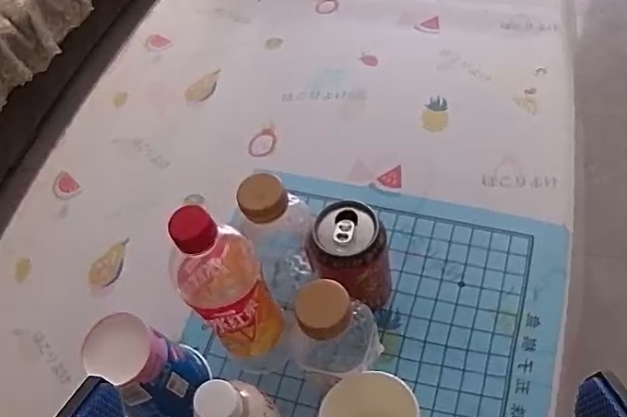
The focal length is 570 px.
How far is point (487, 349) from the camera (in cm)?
50.7
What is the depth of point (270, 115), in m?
0.704
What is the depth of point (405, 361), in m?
0.510
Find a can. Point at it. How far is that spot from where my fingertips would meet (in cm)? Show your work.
Where the fingertips would meet: pixel (353, 382), depth ≈ 12.9 cm
Can: pixel (348, 237), depth ≈ 45.4 cm
Forward = object depth - fingertip depth = 45.4 - 12.9 = 32.5 cm
Right of the fingertips ≈ -0.1 cm
Down from the fingertips ≈ -2.8 cm
Distance = √(forward² + right² + down²) = √(32.5² + (-0.1)² + (-2.8)²) = 32.6 cm
